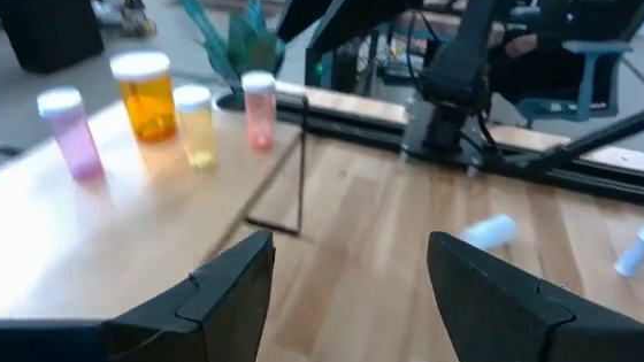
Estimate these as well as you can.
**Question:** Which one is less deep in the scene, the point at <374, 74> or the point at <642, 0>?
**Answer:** point at <642, 0>

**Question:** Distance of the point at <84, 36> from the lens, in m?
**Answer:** 2.915

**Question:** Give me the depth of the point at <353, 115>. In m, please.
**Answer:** 0.686

